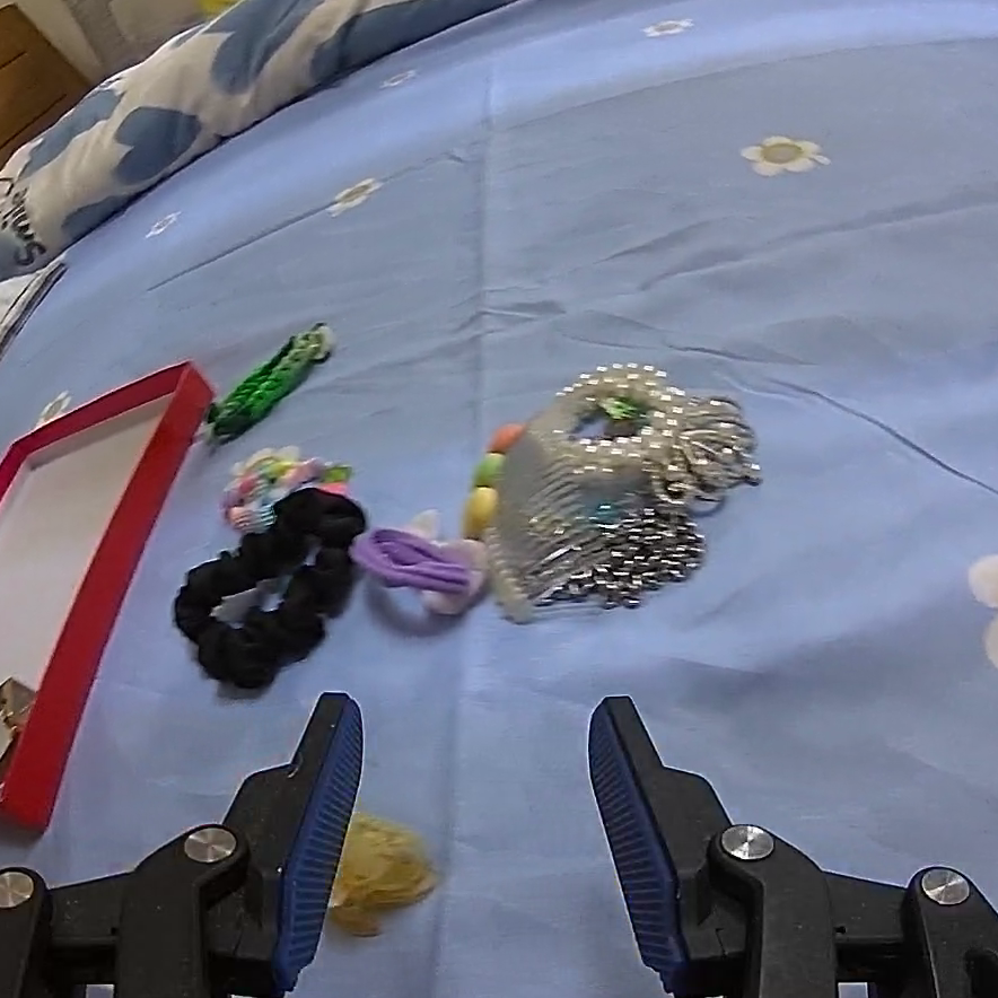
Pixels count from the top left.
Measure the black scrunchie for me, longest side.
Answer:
approx. 8.4 cm
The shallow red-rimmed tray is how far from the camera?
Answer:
approx. 36.9 cm
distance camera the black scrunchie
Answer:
approx. 26.7 cm
